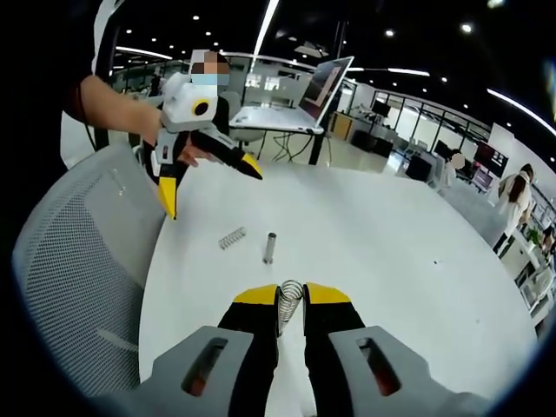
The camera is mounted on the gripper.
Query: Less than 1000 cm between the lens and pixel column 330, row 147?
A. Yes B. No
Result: A.
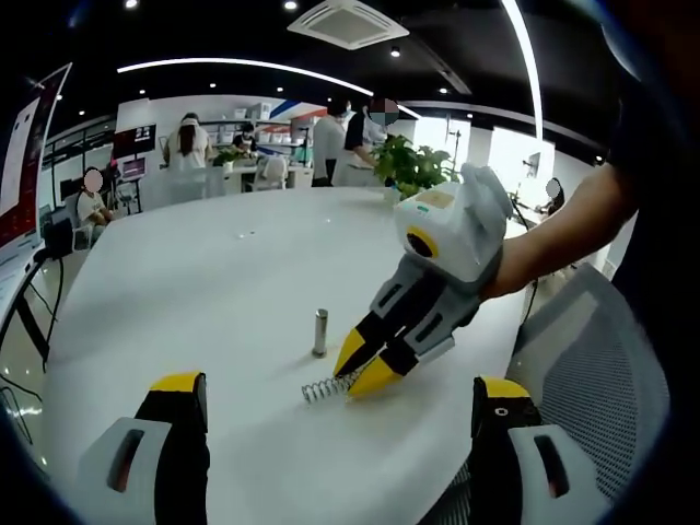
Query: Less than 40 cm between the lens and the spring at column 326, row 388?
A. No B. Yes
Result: B.
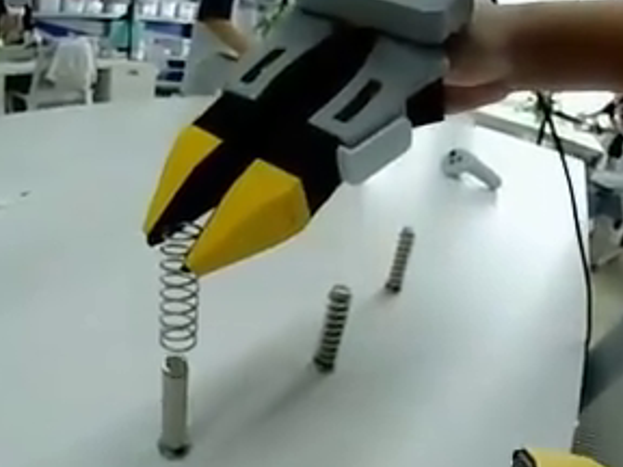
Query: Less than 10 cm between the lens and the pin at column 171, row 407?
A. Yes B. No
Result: B.
